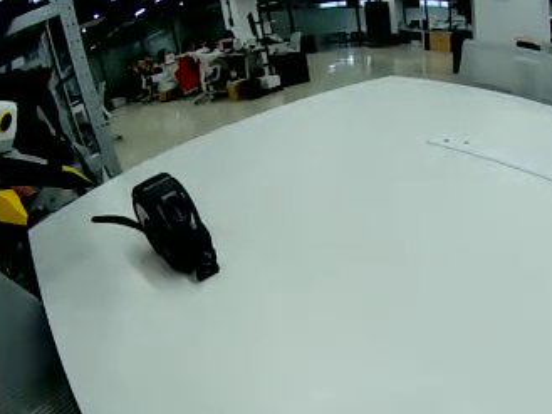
distance from the surface at column 457, row 287 to the surface at column 47, row 315 is roughly 0.405 metres
Checking the surface at column 344, row 64 against the surface at column 386, row 245, the one with less depth is the surface at column 386, row 245.
Checking the surface at column 507, row 170 against the surface at column 47, row 315, the one with less depth is the surface at column 47, row 315.
Given the surface at column 510, row 292 and the surface at column 388, row 207, the farther one from the lens is the surface at column 388, row 207.
From the look of it, the surface at column 457, row 287 is 0.257 metres from the camera.
The surface at column 510, row 292 and the surface at column 507, row 170 sit about 0.265 metres from each other.
